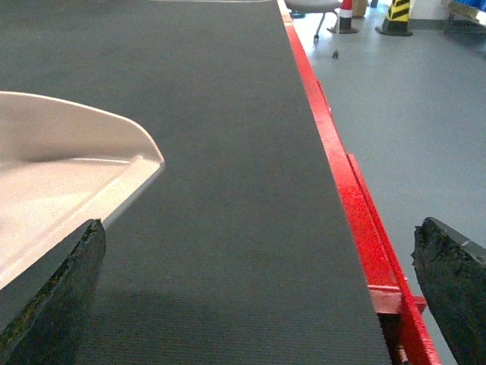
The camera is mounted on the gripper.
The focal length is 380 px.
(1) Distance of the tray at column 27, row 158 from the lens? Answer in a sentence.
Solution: From the viewpoint of this photo, the tray at column 27, row 158 is 30.4 cm away.
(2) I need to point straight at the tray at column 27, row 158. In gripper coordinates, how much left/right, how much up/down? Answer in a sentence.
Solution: The in-plane displacement from the gripper axis to the tray at column 27, row 158 amounts to 16.9 cm to the left and 9.0 cm down.
